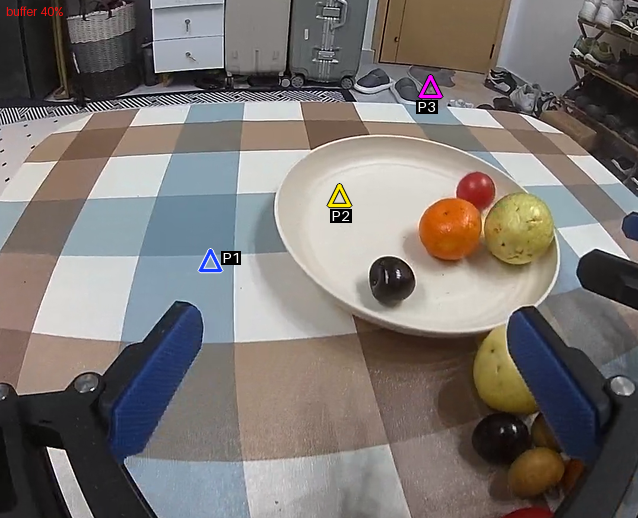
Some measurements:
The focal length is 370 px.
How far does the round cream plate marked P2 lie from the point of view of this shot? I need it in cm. 27.0 centimeters
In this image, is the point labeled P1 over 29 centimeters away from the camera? no
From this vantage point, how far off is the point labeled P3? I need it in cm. 174.7 centimeters
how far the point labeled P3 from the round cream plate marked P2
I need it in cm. 181.3 centimeters
